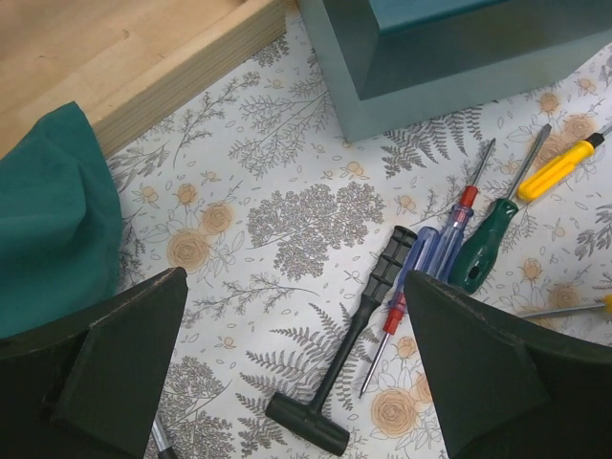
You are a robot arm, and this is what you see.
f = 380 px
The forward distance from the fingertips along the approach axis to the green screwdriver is 11.0 centimetres.
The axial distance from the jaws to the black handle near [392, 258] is 11.8 centimetres.
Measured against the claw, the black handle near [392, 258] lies right.
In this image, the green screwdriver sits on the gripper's right.
